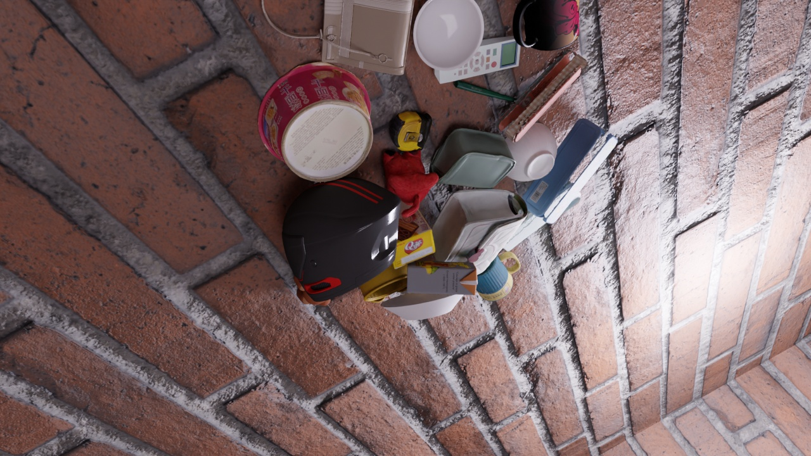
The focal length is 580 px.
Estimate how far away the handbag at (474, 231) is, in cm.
111.3
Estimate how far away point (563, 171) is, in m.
1.10
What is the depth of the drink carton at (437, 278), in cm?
105.7
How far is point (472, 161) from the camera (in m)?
1.00
